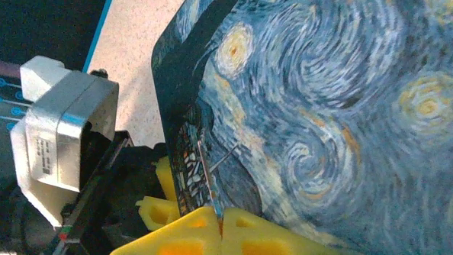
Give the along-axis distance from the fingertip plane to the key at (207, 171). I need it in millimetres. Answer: Around 34 millimetres to go.
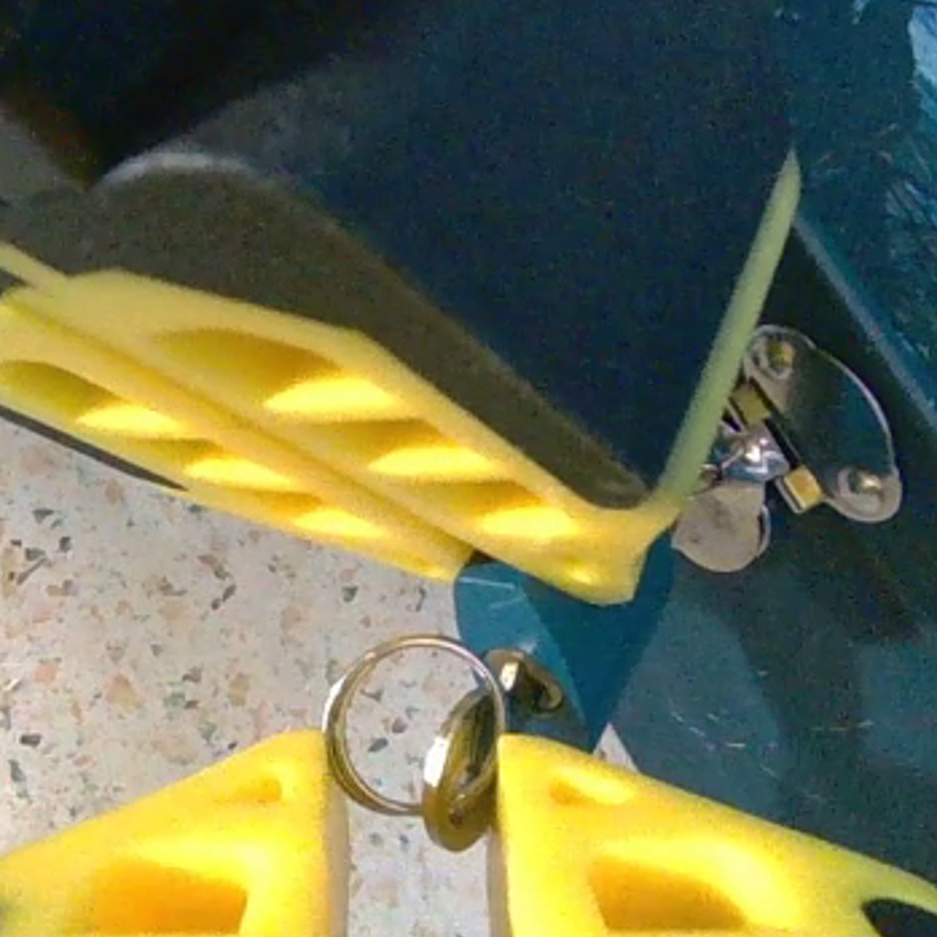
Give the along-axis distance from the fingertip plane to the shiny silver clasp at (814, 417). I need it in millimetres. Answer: Around 30 millimetres to go.
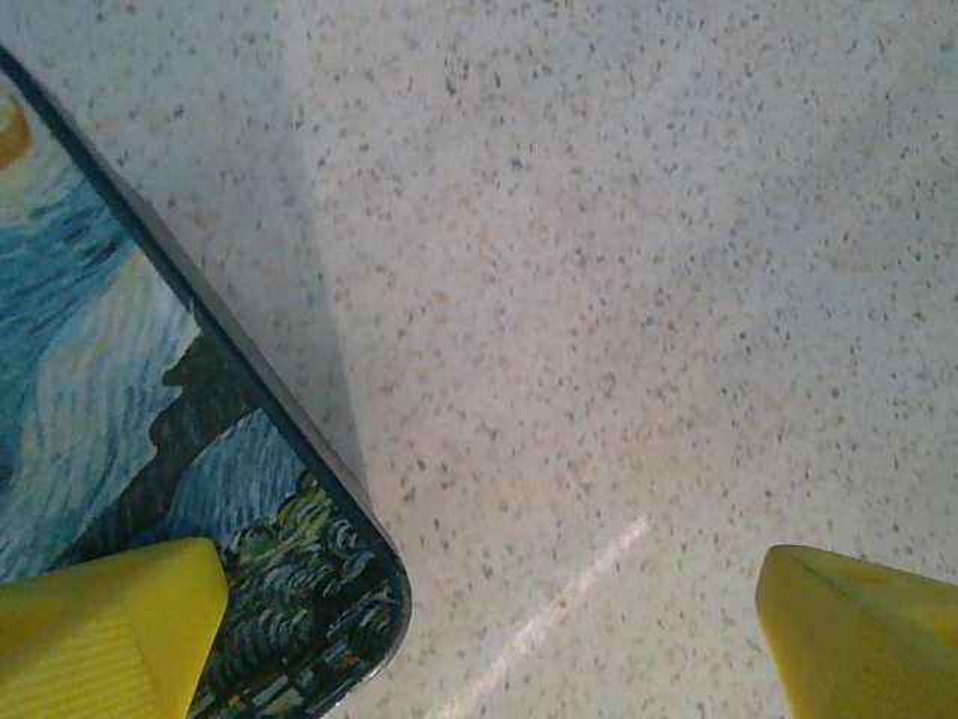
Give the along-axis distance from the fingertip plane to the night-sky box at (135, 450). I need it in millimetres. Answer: Around 8 millimetres to go.
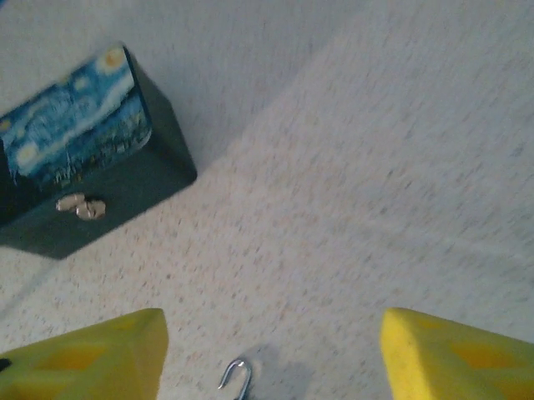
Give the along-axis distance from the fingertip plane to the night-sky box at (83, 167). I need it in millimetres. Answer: Around 164 millimetres to go.
